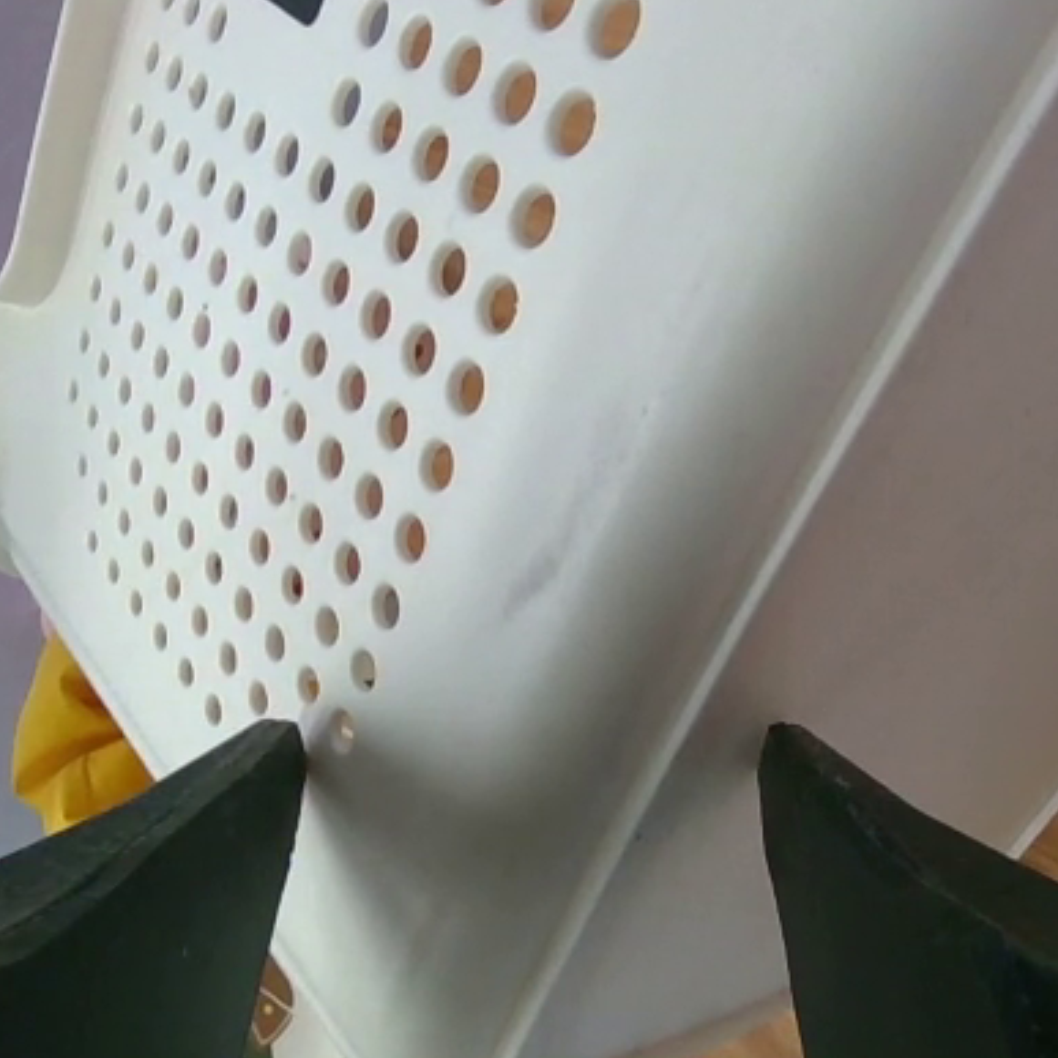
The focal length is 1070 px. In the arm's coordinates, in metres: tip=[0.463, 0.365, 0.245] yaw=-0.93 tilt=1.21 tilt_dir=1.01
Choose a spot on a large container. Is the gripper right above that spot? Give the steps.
Large container: at (537, 378)
Where the gripper would land: (528, 751)
Offset right in the image ≈ 0.029 m
Offset up in the image ≈ 0.038 m
Image right, in the arm's axes = (cos(yaw), sin(yaw)) = (cos(-0.93), sin(-0.93)) = (0.598, -0.802)
Image up, in the arm's axes = (-sin(yaw), cos(yaw)) = (0.802, 0.598)
Move = offset right × image right + offset up × image up = 0.029 × (0.598, -0.802) + 0.038 × (0.802, 0.598) = (0.048, -0.001) m
Target = tip + move = (0.463, 0.365) + (0.048, -0.001) = (0.511, 0.364) m
Distance to move = √(0.048² + (-0.001)²) = 0.048 m
Lined up (within 0.02 m)? 0.048 ≥ 0.02, so no
